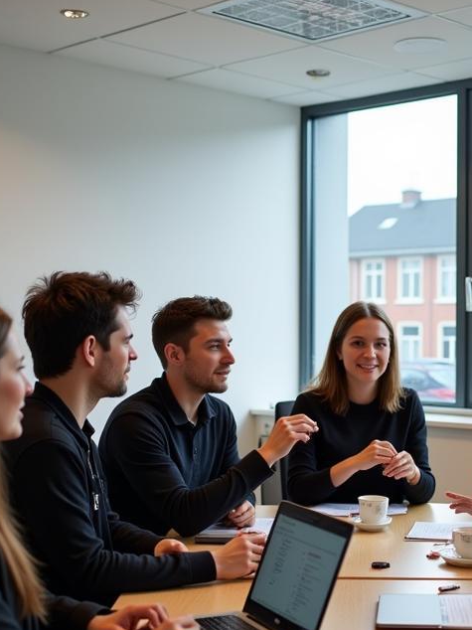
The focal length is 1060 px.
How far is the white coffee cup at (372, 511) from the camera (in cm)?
282.4
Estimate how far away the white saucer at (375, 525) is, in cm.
283.4
